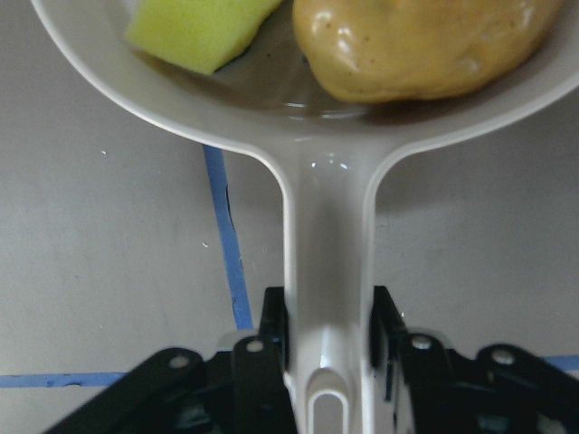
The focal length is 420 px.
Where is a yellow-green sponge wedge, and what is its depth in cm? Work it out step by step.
Position in the image: (195, 35)
Edges: (125, 37), (253, 37)
Size in the image = 253 − 125 = 128 px
Real size ≈ 5.0 cm
Distance = focal length × real size ÷ size in the image = 420 × 5.0 ÷ 128 = 16.4 cm
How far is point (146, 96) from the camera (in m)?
0.155
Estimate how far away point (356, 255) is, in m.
0.144
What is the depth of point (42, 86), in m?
0.230
